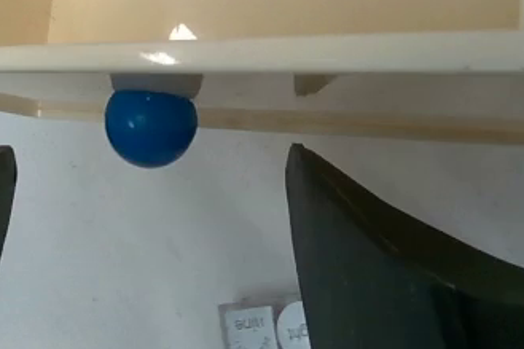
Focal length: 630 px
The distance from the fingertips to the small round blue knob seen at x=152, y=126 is 1.2 inches.
